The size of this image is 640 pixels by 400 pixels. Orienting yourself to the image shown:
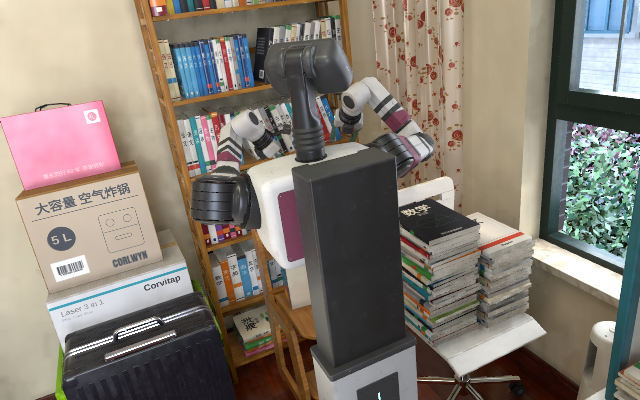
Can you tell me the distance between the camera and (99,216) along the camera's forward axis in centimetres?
156.0

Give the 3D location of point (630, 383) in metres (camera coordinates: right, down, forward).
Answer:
(0.694, 0.410, 1.055)

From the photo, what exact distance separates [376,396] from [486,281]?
0.738m

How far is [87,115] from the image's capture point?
1.604 meters

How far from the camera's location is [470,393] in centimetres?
179.3

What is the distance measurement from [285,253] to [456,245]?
0.725m

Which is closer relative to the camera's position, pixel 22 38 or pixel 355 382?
pixel 355 382

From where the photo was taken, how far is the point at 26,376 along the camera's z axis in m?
2.009

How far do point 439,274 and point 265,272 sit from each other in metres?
0.735

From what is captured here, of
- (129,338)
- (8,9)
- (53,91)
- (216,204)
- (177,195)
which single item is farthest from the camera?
(177,195)

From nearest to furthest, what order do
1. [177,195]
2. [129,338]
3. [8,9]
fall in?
[129,338]
[8,9]
[177,195]

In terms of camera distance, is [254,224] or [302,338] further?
[302,338]

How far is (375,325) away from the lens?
958 millimetres

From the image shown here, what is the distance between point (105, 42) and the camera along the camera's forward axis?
5.769 ft

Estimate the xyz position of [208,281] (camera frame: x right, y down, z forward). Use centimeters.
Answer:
(-46.4, 33.9, 196.3)

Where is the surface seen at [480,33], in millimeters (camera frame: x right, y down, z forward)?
(602, -625, 1769)

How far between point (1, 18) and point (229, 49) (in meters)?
0.766

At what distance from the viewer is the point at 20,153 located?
154.5 cm

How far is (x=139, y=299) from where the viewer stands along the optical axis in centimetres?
159.6

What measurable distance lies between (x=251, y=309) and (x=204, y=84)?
1.184 meters

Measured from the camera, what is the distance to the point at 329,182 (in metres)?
0.810

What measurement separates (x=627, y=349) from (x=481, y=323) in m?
0.600

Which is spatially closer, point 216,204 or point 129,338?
point 216,204
